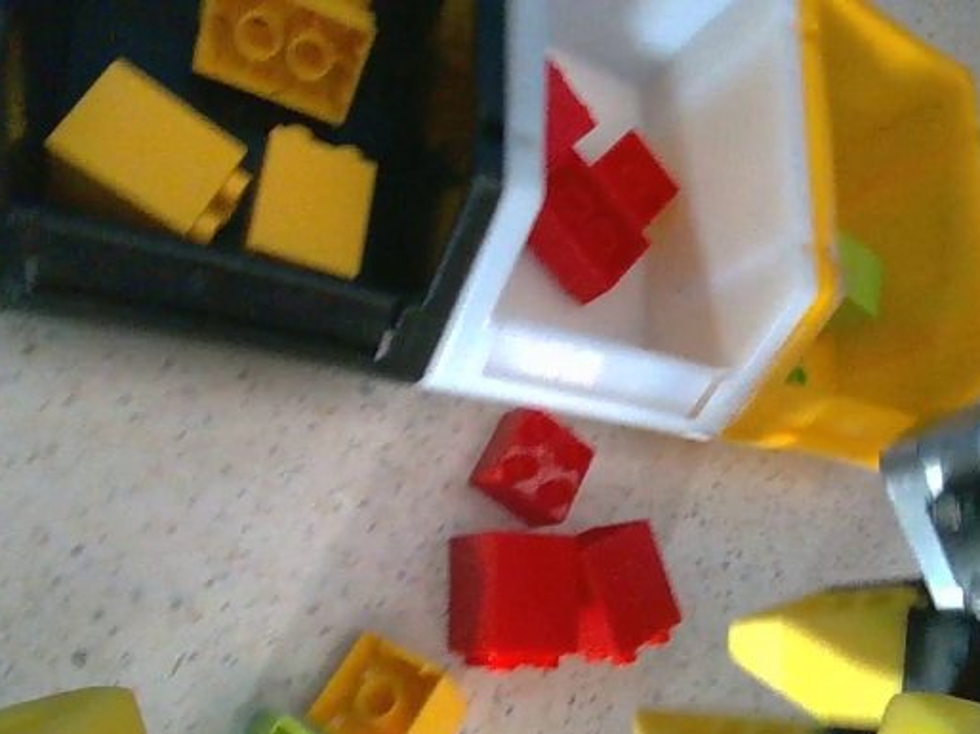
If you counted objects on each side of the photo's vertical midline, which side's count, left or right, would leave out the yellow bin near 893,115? Left.
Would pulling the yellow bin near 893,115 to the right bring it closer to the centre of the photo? No.
